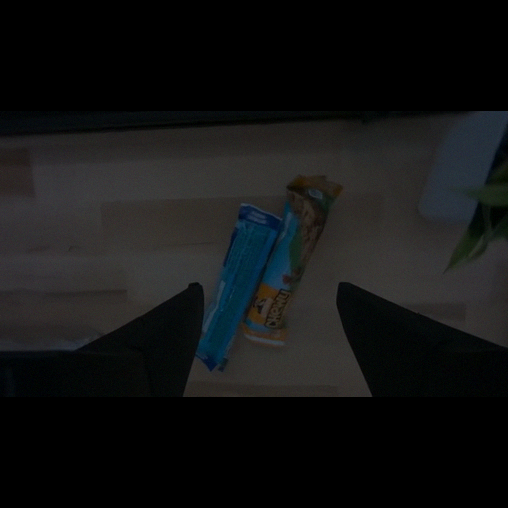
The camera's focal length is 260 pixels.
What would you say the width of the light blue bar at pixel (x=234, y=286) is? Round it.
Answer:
about 1 inch
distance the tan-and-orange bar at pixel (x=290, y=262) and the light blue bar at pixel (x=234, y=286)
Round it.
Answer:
about 2 inches
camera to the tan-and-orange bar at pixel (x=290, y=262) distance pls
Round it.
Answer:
about 7 inches
